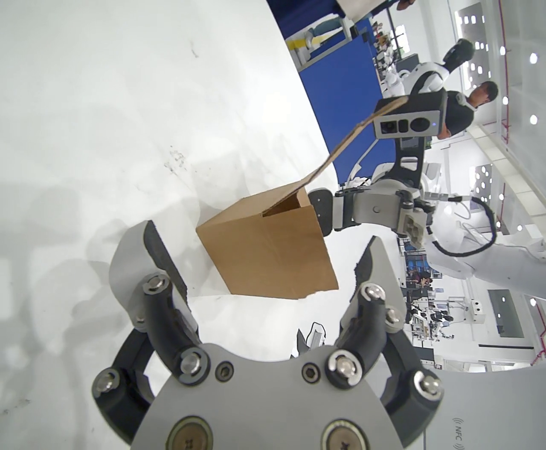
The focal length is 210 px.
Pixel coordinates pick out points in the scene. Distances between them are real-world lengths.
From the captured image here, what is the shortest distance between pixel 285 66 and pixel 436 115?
1.059ft

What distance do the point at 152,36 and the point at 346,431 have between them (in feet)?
0.962

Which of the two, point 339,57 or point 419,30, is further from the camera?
point 419,30

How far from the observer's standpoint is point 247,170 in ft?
0.864

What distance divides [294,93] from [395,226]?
340 mm

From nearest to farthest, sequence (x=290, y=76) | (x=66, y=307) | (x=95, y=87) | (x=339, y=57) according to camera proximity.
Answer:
(x=66, y=307) < (x=95, y=87) < (x=290, y=76) < (x=339, y=57)

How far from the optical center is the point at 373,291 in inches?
3.27

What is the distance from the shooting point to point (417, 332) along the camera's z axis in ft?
14.793

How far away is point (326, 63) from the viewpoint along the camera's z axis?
0.816 meters

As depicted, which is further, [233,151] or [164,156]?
[233,151]

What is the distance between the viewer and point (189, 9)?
215mm

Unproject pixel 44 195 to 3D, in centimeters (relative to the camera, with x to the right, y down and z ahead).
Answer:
(-13.0, -2.0, 11.1)

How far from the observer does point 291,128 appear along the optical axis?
0.376 m

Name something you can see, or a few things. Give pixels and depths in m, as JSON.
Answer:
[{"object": "carton", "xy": [268, 251], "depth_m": 0.167}]

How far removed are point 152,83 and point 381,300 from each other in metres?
0.236

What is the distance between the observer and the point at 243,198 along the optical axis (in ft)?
0.783

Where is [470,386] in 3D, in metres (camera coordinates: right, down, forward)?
(0.308, 0.235, 0.270)

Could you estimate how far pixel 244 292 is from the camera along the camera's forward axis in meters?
0.206
